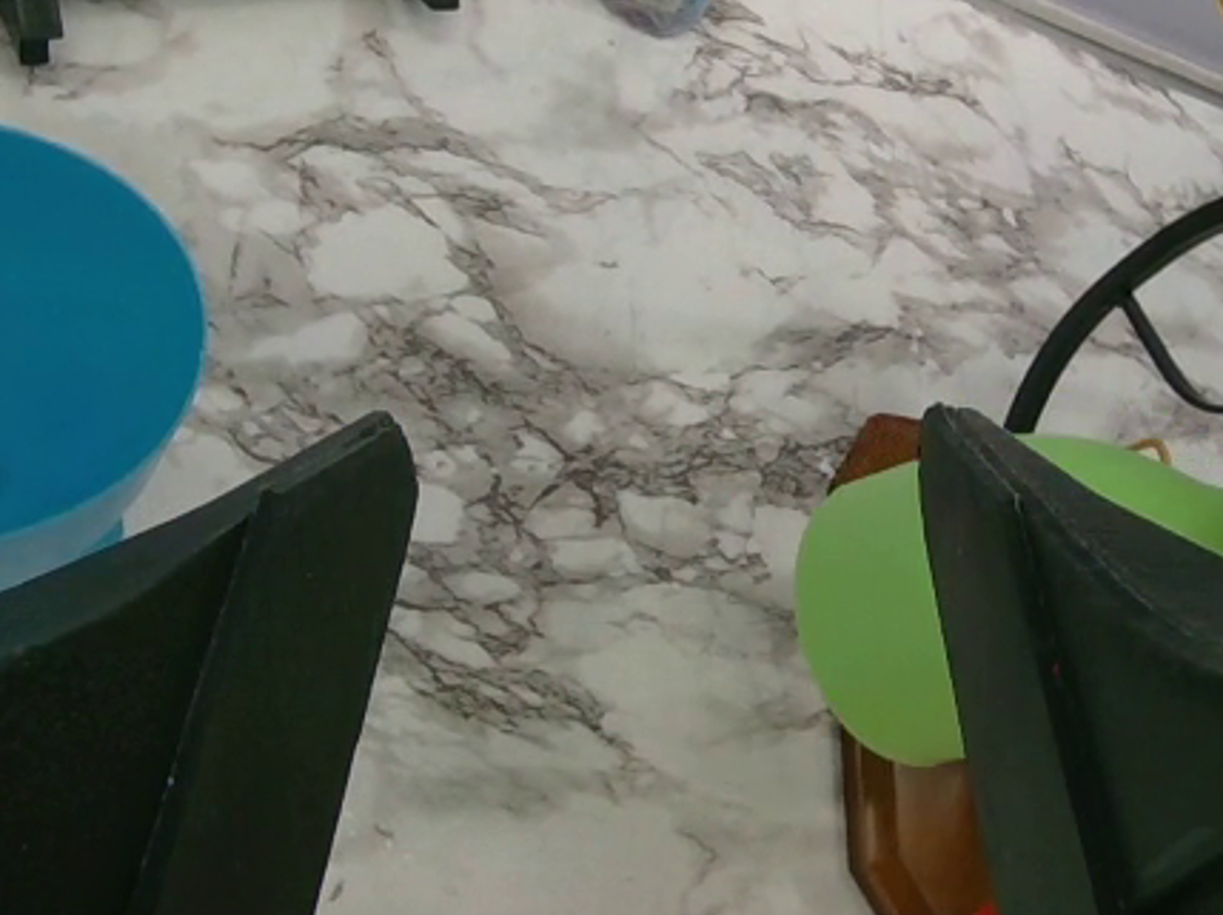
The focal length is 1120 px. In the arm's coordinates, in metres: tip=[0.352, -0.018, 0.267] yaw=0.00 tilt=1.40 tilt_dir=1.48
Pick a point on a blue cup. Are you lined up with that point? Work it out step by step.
Blue cup: at (1, 314)
Where the gripper would land if lowered vertically: (292, 699)
Gap right in the image ≈ -0.094 m
Gap up in the image ≈ 0.061 m
Image right, in the arm's axes = (cos(yaw), sin(yaw)) = (cos(0.00), sin(0.00)) = (1.000, 0.000)
Image up, in the arm's axes = (-sin(yaw), cos(yaw)) = (0.000, 1.000)
Move = gap right × image right + gap up × image up = -0.094 × (1.000, 0.000) + 0.061 × (0.000, 1.000) = (-0.094, 0.061) m
New position = tip + move = (0.352, -0.018) + (-0.094, 0.061) = (0.258, 0.043) m
Distance to move = √((-0.094)² + 0.061²) = 0.112 m
Lined up (within 0.02 m)? 0.112 ≥ 0.02, so no
